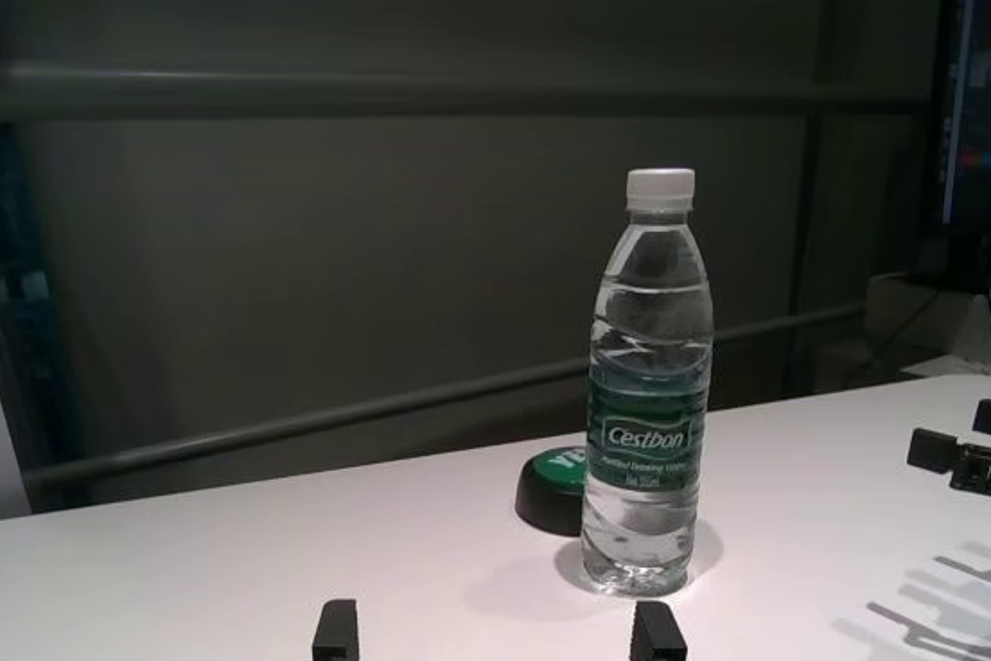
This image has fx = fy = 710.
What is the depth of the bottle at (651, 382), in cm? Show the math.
Real size ~ 5.9 cm
Opposite edges: (591, 379), (707, 385)
Size in pixels = sqrt((707 - 591)**2 + (385 - 379)**2) = 116 px
Depth = focal length * real size / size in pixels = 710 * 5.9 / 116 = 36.1 cm
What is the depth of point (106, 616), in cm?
38.0
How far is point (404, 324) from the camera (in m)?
1.01
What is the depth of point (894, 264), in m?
1.39
